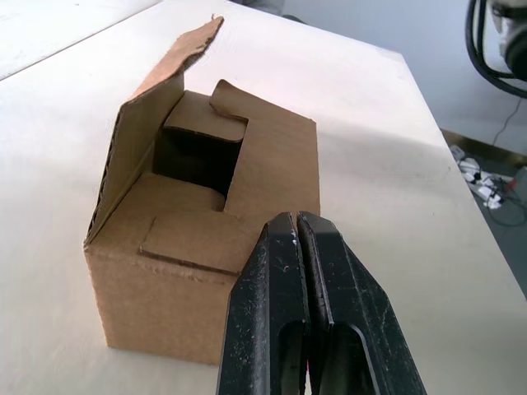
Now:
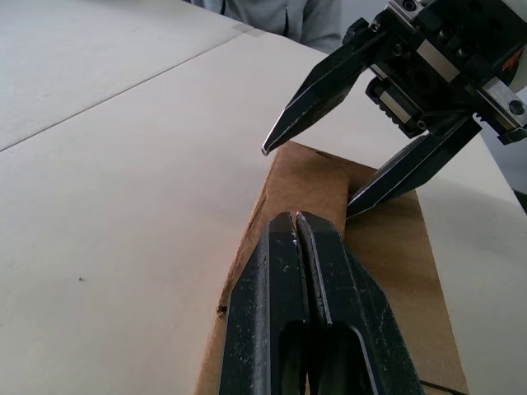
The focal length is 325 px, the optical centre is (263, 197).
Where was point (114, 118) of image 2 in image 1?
[27, 93]
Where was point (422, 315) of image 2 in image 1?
hidden
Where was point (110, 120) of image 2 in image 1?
[23, 95]
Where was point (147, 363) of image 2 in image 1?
[64, 320]
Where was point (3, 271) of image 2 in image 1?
out of view
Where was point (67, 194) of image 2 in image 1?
out of view
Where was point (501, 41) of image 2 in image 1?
out of view
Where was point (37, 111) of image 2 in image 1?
out of view
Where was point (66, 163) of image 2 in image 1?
out of view
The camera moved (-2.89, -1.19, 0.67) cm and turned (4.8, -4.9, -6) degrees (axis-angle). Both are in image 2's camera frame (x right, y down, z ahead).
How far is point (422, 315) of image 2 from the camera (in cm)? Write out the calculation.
Match in image 1: hidden, so can't triangulate
Estimated depth ≈ 10.2 cm
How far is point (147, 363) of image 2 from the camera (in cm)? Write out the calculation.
Match in image 1: (64, 320)
Lens distortion: small
Without the rotation = (64, 320) rotated by (-4.8, 4.9, 6) degrees = (82, 325)
Parallax in x = 82 − 147 = -65 px
Pixels from centre = 82 − 263 = -181 px
Depth = (focal length × move right − pixels from centre × move ahead) ÷ parallax = (325 × (-2.89) − (-181) × 0.67) ÷ (-65) = (-939.25 − (-121.27)) ÷ (-65) = -817.98 ÷ (-65) = 12.6 cm
